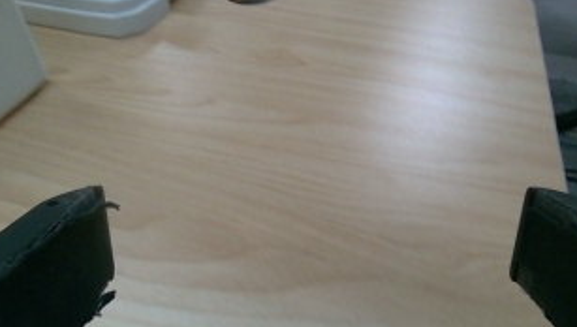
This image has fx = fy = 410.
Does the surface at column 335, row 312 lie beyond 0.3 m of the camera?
no
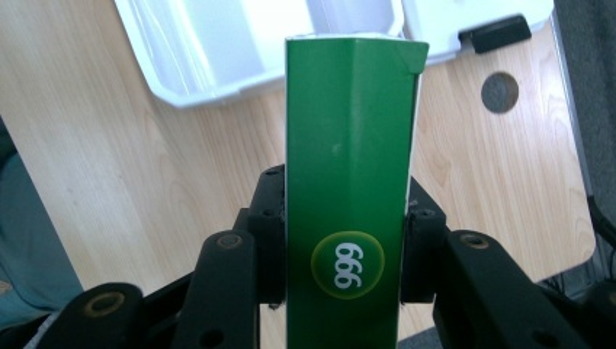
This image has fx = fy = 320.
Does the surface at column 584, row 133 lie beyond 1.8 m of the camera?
no
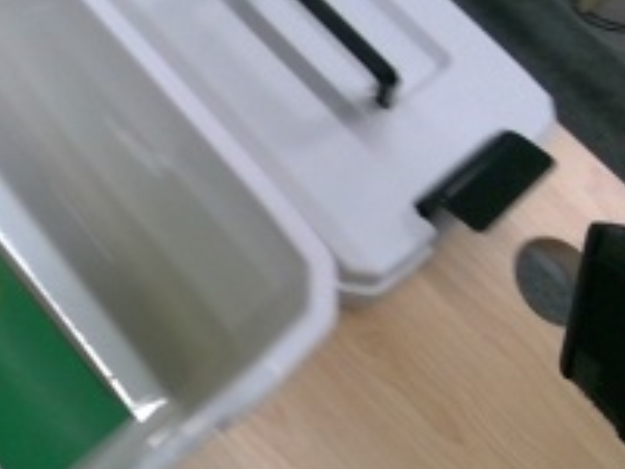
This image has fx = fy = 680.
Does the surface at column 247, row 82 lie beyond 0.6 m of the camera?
no
